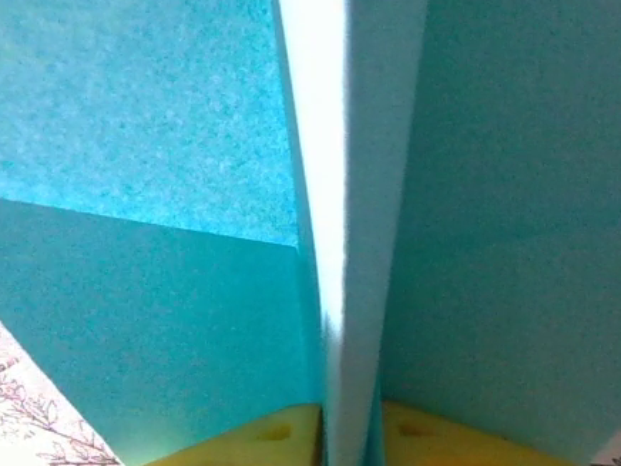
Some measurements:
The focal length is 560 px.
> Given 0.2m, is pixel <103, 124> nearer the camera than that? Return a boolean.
True
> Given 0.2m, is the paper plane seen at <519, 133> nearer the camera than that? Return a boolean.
True
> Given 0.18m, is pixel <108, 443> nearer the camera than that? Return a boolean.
True
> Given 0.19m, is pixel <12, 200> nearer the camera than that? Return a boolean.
True
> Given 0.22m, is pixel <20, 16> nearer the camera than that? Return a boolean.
True
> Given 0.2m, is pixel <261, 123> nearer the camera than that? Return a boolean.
True
